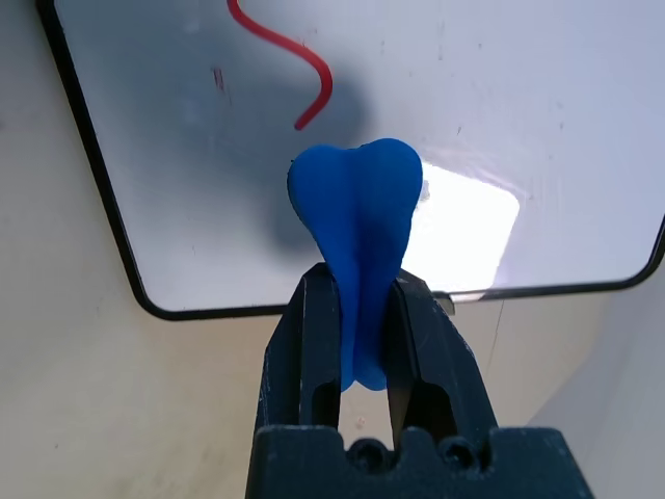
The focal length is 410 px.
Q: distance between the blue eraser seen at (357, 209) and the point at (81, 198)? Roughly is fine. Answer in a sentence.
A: A string stretched from the blue eraser seen at (357, 209) to the point at (81, 198) would measure 101 millimeters.
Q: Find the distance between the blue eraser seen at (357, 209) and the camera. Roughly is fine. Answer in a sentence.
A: The z-distance from the camera to the blue eraser seen at (357, 209) is 104 millimeters.
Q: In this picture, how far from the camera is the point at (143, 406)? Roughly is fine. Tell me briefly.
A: The scene depth at the point at (143, 406) is 178 millimeters.
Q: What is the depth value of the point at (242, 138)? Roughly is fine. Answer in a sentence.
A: Relative to the camera, the point at (242, 138) sits at a depth of 138 millimeters.
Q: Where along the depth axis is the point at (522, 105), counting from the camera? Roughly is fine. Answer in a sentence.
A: From where the picture was taken, the point at (522, 105) is about 137 millimeters away.
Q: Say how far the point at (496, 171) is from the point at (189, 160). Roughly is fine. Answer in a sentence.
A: The direct distance between the point at (496, 171) and the point at (189, 160) works out to 108 millimeters.
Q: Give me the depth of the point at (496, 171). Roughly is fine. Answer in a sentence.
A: Relative to the camera, the point at (496, 171) sits at a depth of 146 millimeters.
